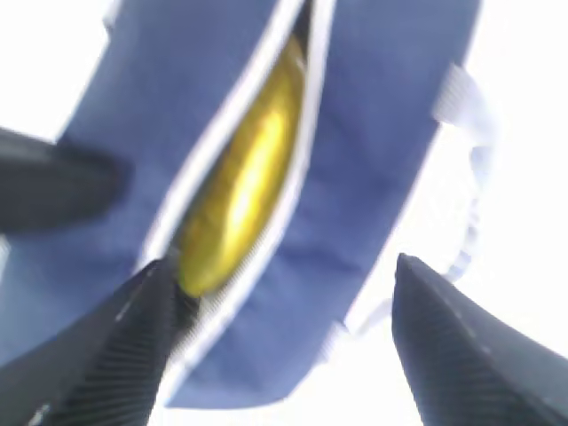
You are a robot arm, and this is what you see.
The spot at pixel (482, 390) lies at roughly 72 mm from the camera.
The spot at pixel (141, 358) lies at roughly 95 mm from the camera.
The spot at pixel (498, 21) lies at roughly 288 mm from the camera.
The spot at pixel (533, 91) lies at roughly 282 mm from the camera.
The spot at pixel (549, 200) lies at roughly 284 mm from the camera.
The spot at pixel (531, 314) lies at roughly 290 mm from the camera.
